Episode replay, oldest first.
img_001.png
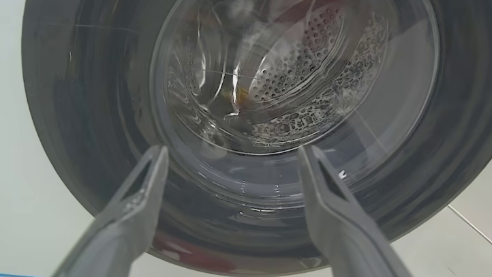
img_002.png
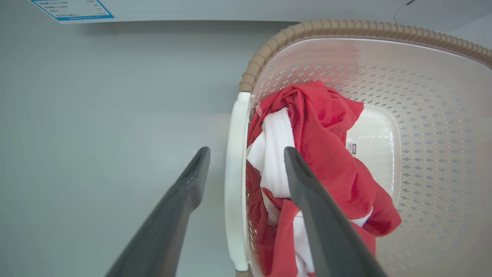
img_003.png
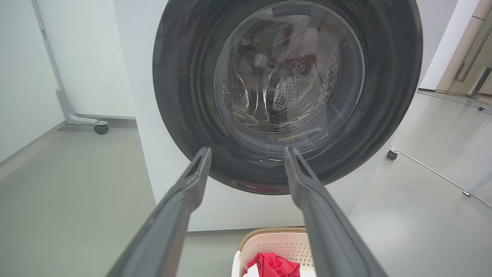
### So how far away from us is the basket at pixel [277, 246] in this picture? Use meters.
0.490 m

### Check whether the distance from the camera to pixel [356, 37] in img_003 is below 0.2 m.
no

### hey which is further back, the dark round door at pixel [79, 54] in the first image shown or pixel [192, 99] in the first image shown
pixel [192, 99] in the first image shown

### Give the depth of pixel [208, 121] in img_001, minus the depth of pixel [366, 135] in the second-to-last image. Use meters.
0.097 m

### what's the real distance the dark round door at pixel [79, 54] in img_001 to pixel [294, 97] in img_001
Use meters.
0.226 m

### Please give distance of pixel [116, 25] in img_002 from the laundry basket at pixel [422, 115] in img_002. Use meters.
0.424 m

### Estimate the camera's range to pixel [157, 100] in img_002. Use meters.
0.248 m

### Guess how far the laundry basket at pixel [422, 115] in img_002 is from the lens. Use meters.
0.237 m

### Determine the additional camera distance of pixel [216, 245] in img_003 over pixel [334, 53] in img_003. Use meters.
0.204 m

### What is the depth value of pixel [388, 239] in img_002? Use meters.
0.239 m

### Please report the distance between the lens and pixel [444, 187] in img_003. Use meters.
0.969 m

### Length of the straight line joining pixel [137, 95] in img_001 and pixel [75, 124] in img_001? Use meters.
0.063 m

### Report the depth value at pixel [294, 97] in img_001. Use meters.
0.382 m

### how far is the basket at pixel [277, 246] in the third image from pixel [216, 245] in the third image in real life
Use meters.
0.187 m

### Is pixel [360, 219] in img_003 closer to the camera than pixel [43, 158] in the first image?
no

